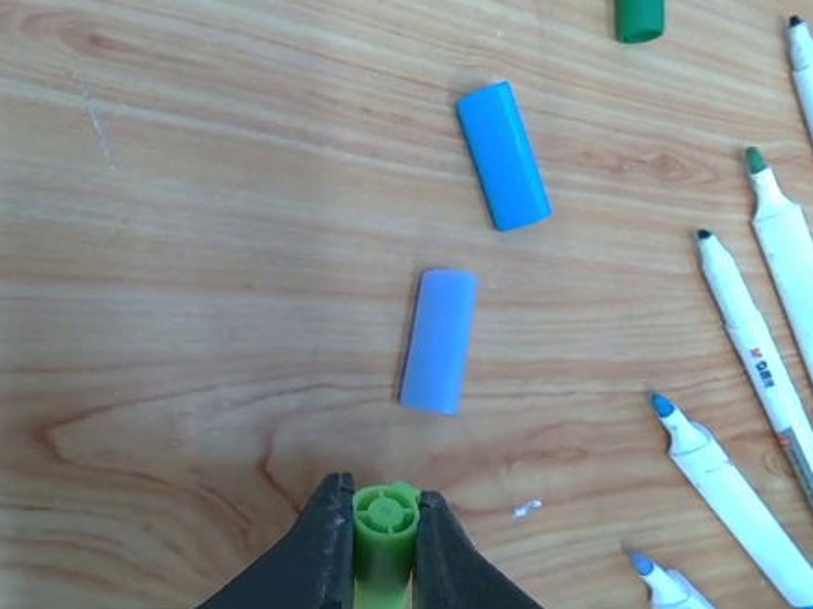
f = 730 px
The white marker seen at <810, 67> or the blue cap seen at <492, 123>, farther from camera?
the white marker
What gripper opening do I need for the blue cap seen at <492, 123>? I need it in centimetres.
1.2 centimetres
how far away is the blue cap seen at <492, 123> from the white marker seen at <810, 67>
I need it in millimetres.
127 millimetres
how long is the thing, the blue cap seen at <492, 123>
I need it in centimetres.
3.0 centimetres
